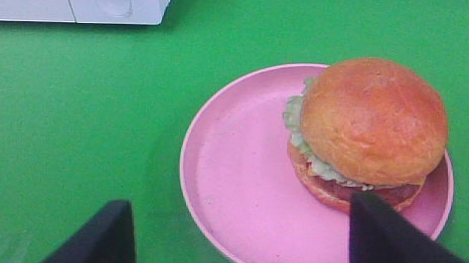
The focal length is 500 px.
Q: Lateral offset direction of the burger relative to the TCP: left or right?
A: Hmm, right.
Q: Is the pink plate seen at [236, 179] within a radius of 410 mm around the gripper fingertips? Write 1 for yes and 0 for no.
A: 1
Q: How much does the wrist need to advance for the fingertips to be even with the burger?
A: 193 mm forward.
